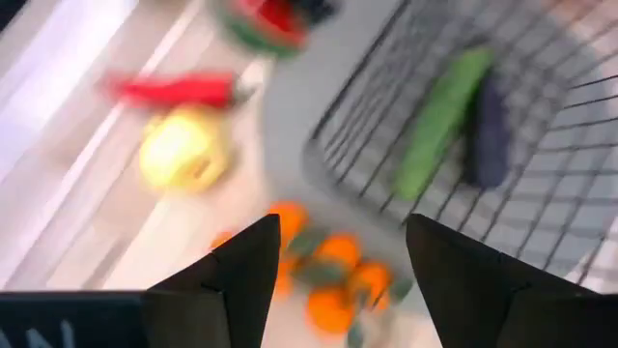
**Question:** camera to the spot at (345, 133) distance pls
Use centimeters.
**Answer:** 32.5 centimeters

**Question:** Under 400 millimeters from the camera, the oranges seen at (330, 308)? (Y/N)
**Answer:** Y

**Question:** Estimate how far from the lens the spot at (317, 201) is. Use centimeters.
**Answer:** 31.4 centimeters

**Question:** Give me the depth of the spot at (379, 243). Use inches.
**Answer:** 12.2 inches

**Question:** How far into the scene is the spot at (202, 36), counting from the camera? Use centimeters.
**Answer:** 33.3 centimeters

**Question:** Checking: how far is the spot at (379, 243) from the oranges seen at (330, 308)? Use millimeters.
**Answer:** 84 millimeters

